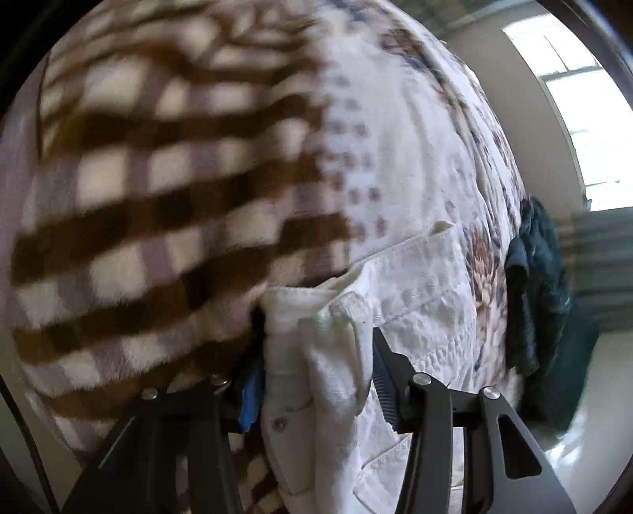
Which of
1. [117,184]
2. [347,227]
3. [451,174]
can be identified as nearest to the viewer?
[117,184]

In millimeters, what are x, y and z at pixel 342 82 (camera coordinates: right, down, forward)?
(17, -133, 138)

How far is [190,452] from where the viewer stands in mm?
46

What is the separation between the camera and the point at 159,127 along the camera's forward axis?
0.07m

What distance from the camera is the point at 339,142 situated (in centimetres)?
12.9

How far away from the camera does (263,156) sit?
10.1 cm

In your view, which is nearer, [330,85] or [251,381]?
[251,381]

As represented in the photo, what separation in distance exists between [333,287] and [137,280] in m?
0.09

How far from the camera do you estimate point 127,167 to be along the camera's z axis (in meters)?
0.07

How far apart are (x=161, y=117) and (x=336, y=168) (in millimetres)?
94

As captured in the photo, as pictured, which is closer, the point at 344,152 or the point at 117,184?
the point at 117,184

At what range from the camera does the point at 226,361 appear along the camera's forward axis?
0.09m

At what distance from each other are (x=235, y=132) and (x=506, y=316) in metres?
0.50

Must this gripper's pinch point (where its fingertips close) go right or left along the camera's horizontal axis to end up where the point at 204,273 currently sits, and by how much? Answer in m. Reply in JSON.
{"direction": "left", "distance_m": 0.043}

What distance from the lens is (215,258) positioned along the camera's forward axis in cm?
8.8

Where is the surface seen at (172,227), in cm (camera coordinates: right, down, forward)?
(-5.4, -1.5, 7.8)

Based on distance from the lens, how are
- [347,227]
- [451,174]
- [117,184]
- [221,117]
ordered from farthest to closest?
[451,174]
[347,227]
[221,117]
[117,184]

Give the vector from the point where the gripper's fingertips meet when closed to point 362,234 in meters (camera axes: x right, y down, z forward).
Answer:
(0.024, -0.053, 0.004)

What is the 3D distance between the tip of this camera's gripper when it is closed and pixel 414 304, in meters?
0.07

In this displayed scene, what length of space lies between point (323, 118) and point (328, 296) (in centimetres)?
10.0

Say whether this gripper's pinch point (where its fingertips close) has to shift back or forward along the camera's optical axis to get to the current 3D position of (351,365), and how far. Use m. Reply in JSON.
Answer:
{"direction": "back", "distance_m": 0.030}

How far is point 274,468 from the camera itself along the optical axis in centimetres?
9.7

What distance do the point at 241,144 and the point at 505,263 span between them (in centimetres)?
46.9

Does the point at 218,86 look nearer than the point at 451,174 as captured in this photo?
Yes

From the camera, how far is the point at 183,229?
81 mm

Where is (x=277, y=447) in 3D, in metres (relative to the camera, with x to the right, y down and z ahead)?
(-0.021, 0.090, 0.097)

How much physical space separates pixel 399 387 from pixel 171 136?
0.436 feet
